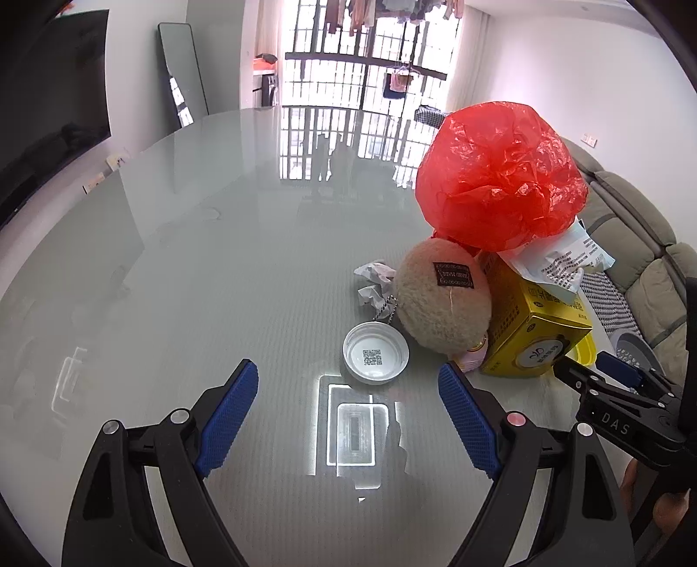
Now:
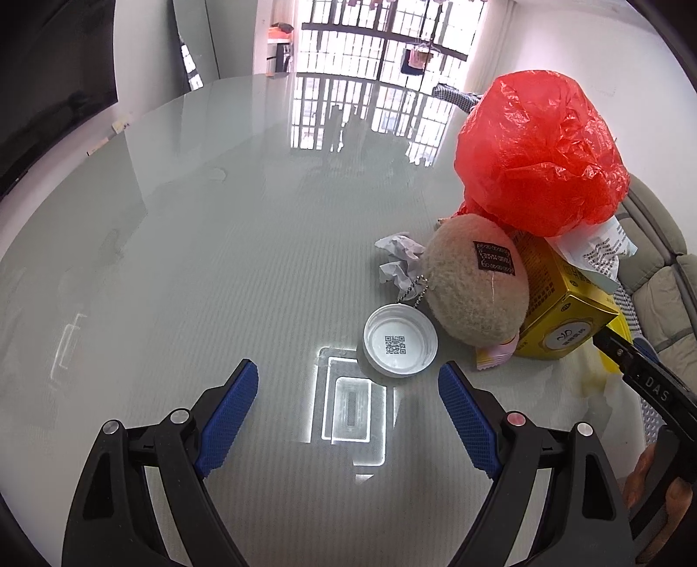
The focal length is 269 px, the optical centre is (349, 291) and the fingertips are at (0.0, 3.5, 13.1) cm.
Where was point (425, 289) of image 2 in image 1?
[395, 307]
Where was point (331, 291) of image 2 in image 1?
[319, 315]
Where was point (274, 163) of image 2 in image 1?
[265, 194]
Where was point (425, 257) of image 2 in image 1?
[395, 280]
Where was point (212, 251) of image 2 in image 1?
[213, 284]
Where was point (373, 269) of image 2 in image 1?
[354, 293]
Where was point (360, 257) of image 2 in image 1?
[344, 284]
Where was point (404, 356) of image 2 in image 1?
[380, 366]
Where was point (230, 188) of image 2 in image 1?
[225, 224]
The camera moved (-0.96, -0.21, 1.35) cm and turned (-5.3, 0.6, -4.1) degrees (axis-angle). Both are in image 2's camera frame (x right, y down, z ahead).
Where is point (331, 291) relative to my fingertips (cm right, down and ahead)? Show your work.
Same point in image 1: (319, 315)
Lens distortion: too large to triangulate
Depth by eye ~ 15.2 cm
Right of the camera = (x - centre x) * depth / focal length = (331 - 349) * 15.2 / 269 = -1.0 cm
Down from the camera = (y - centre y) * depth / focal length = (291 - 291) * 15.2 / 269 = 0.0 cm
Offset = (right, down, depth) - fingertips = (-1.0, 0.0, 15.2) - (0.0, 3.5, 13.1) = (-1.0, -3.5, 2.1) cm
If I closed now, would that point be between the fingertips? no
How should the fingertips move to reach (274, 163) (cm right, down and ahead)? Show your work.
Same point in image 1: (265, 194)
Lens distortion: too large to triangulate
Depth by eye ~ 23.2 cm
Right of the camera ~ -7.3 cm
Down from the camera ~ -12.4 cm
Offset = (right, down, depth) - fingertips = (-7.3, -12.4, 23.2) - (0.0, 3.5, 13.1) = (-7.3, -15.9, 10.1) cm
If I closed now, would that point be between the fingertips? no
